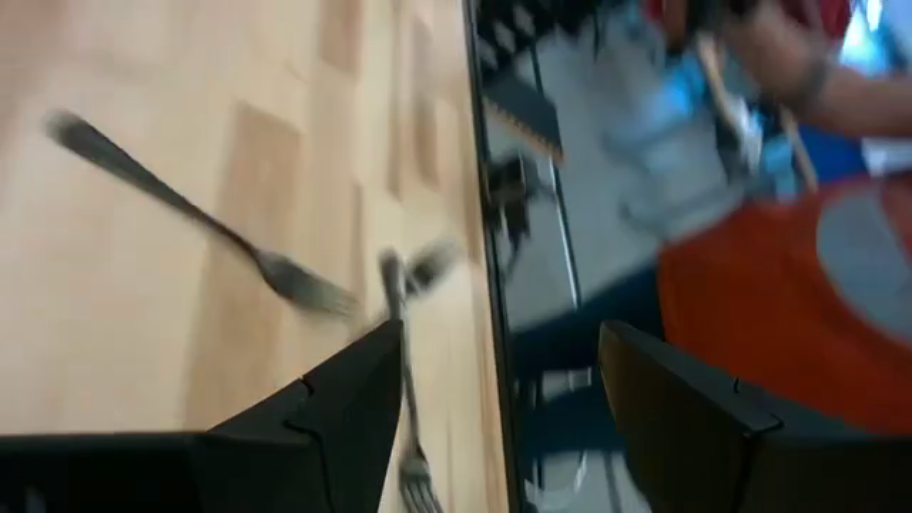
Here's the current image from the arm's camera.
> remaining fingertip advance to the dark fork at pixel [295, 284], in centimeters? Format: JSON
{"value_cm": 16.5}
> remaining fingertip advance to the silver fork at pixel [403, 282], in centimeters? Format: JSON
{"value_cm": 22.5}
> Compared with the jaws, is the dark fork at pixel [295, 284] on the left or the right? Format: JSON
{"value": "left"}
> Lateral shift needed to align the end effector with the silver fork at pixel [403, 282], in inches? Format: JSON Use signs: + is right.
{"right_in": -2.1}
